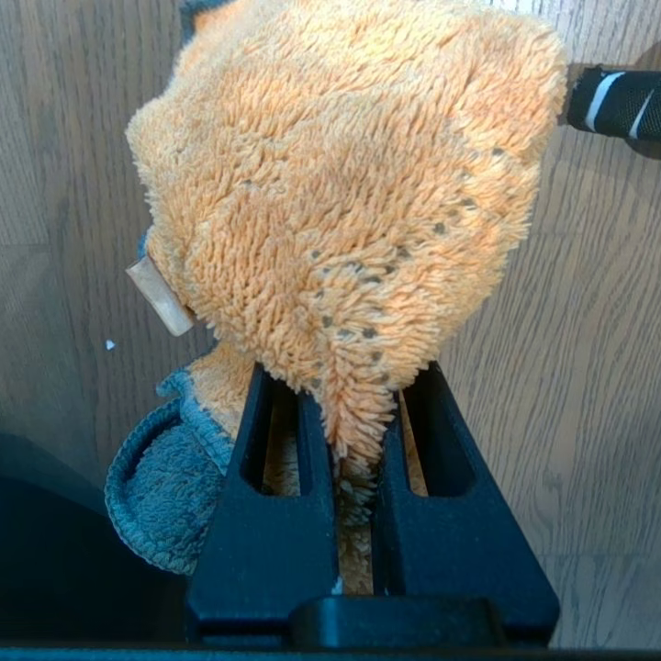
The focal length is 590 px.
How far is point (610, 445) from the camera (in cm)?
48.5
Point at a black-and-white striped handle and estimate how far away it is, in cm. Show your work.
Pixel: (629, 104)
Opposite edges: (644, 140), (649, 72)
Size in the image = sqrt((649 - 644)**2 + (140 - 72)**2) = 68 px
Real size ~ 3.3 cm
Distance = focal length * real size / size in the image = 590 * 3.3 / 68 = 28.6 cm
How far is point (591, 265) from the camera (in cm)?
41.8
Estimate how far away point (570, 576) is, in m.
0.55
